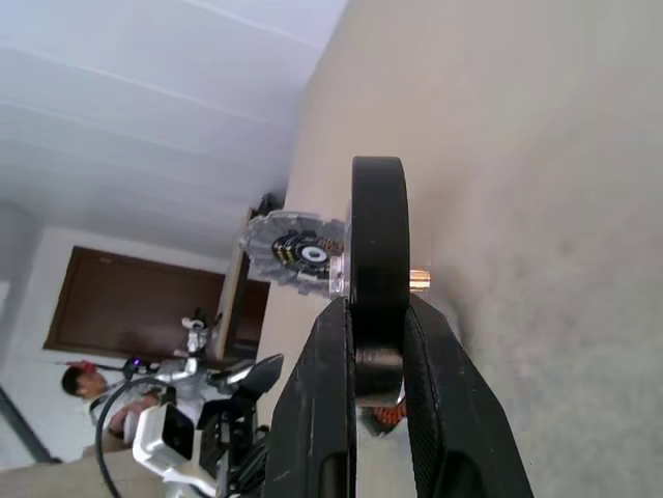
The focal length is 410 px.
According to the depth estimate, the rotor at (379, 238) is 92 millimetres from the camera.
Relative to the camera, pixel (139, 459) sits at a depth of 317 millimetres.
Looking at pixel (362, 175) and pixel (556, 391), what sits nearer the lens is pixel (362, 175).
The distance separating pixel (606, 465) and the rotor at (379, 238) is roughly 117 millimetres.
